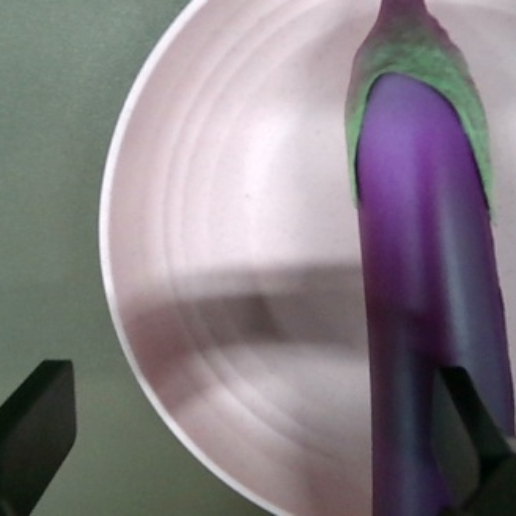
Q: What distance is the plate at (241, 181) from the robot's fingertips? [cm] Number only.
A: 6.6
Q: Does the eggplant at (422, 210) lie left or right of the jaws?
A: right
